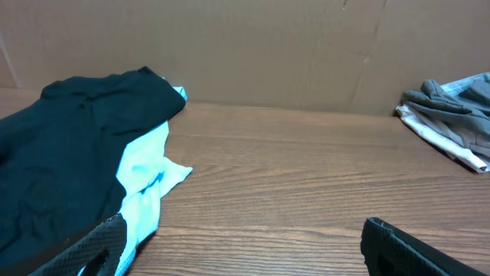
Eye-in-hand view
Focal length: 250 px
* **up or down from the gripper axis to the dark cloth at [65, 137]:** down
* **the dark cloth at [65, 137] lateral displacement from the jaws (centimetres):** left: 25.7
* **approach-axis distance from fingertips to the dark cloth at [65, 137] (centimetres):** 24.4
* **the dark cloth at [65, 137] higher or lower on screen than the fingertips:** higher
